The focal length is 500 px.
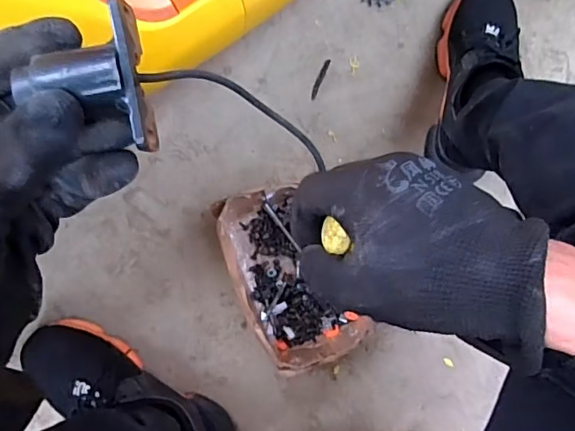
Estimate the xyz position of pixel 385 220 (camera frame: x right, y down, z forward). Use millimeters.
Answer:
(43, 2, 218)

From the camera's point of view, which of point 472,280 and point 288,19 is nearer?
point 472,280

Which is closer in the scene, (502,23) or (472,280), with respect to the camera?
(472,280)

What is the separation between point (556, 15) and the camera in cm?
71.9

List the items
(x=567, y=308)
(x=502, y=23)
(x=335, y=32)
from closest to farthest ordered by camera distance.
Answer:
(x=567, y=308) → (x=502, y=23) → (x=335, y=32)

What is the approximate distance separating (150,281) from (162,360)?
4.03 inches

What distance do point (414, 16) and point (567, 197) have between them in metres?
0.45

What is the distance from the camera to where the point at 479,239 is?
0.665ft

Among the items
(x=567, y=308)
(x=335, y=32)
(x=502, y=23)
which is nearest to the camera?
(x=567, y=308)

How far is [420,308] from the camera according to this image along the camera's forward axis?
210 millimetres

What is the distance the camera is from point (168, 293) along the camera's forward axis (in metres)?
0.66

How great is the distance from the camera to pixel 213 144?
676 mm

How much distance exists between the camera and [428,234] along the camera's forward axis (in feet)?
0.68

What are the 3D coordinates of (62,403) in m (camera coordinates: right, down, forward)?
(-0.264, 0.220, 0.591)

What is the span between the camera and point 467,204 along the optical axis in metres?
0.22

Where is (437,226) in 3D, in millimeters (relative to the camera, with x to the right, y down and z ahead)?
(63, 5, 209)

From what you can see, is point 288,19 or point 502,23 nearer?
point 502,23

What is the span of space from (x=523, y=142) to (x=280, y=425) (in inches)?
17.64

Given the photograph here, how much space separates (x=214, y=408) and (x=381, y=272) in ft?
1.59

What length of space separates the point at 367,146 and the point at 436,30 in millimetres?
201

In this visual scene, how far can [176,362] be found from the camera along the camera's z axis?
0.65m

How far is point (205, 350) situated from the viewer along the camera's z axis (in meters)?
0.66
